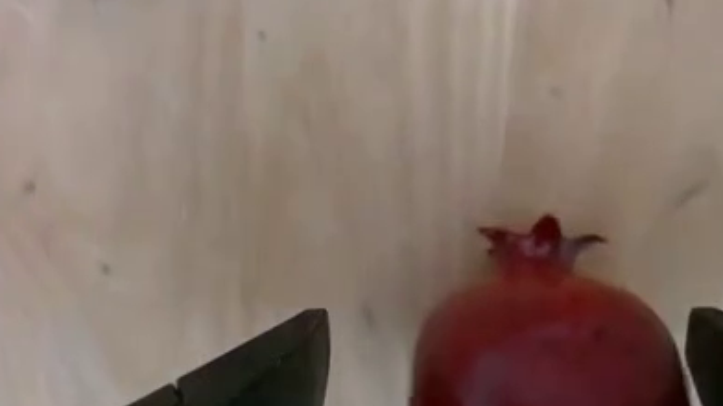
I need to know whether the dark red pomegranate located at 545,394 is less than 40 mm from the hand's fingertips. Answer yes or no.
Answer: yes
